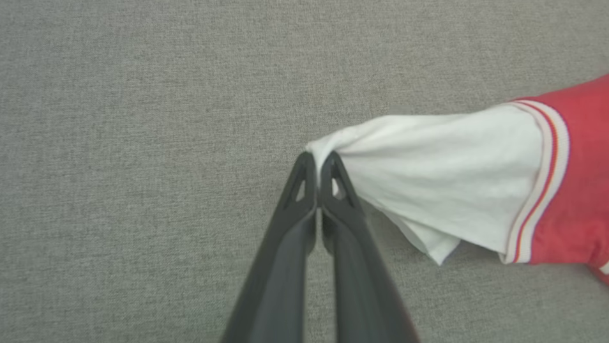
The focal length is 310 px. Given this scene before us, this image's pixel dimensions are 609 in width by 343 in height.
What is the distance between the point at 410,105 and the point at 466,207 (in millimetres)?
81

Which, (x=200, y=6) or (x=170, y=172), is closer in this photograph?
(x=170, y=172)

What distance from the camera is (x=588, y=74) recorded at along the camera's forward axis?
0.23 meters

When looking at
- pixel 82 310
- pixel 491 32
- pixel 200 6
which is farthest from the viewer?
pixel 491 32

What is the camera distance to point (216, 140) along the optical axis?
0.596 feet

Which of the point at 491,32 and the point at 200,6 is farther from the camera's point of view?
the point at 491,32

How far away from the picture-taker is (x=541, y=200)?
6.04 inches

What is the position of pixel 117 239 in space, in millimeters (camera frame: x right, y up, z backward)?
(-97, -35, -165)

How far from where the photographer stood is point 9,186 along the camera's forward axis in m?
0.17

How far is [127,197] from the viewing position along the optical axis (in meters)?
0.17

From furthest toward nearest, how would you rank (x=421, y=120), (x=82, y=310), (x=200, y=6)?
1. (x=200, y=6)
2. (x=82, y=310)
3. (x=421, y=120)

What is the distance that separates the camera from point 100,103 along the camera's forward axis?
0.591 ft

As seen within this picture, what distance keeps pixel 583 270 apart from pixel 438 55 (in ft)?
0.54

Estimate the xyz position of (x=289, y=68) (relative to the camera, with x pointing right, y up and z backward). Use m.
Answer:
(-0.010, 0.068, -0.199)

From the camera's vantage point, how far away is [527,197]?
0.15m

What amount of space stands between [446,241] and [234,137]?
0.13 meters

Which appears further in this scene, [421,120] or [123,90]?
[123,90]

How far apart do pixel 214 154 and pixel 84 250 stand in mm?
81

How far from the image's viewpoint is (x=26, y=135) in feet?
0.56

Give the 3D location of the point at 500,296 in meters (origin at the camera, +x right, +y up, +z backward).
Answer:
(0.112, -0.071, -0.182)

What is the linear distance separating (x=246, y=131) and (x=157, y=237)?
0.243 feet

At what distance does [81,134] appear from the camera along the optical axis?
17.5 cm

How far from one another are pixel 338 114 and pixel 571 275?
0.569ft
